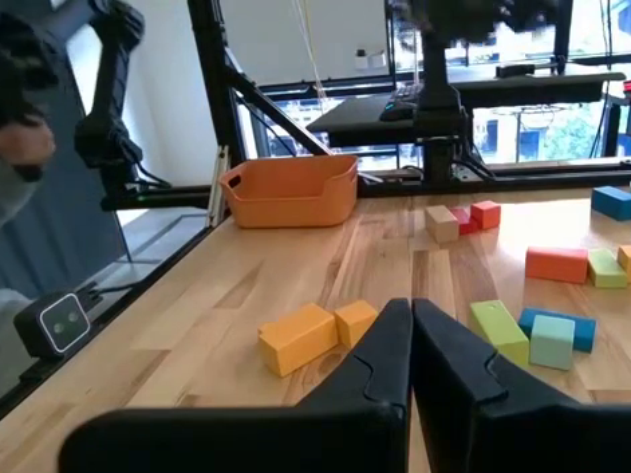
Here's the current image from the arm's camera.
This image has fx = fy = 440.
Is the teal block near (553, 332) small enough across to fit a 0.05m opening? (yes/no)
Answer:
Yes.
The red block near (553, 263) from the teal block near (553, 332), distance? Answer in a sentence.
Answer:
The actual distance between the red block near (553, 263) and the teal block near (553, 332) is close to 0.140m.
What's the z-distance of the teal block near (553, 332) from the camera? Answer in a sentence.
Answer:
The teal block near (553, 332) lies at roughly 0.332m from the camera.
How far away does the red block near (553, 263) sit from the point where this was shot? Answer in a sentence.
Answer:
From the look of it, the red block near (553, 263) is 0.453m from the camera.
